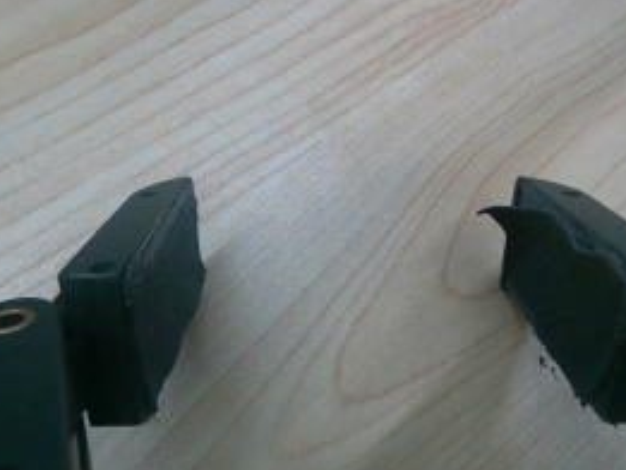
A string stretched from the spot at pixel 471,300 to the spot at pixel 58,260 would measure 87 millimeters.
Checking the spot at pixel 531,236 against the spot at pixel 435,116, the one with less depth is the spot at pixel 531,236.
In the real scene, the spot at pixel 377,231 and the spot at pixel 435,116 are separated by 34 millimeters, point to point.
